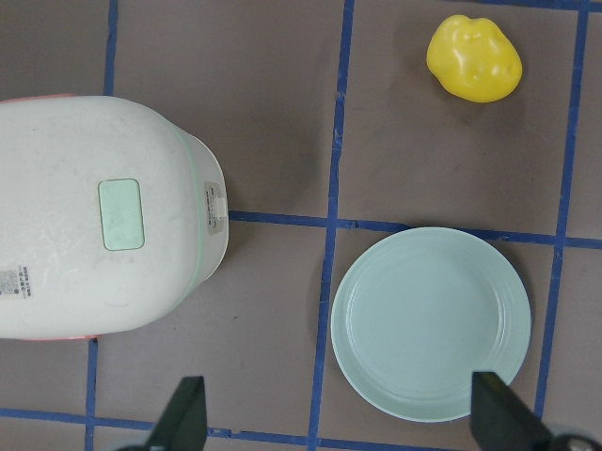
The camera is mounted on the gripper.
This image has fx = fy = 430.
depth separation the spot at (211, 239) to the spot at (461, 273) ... 10.1 cm
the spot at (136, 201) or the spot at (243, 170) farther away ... the spot at (243, 170)
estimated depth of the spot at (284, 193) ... 46.3 cm
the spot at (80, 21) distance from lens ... 45.8 cm
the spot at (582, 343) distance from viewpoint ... 46.4 cm
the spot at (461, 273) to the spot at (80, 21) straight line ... 48.2 cm
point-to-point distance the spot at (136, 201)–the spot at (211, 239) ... 8.4 cm
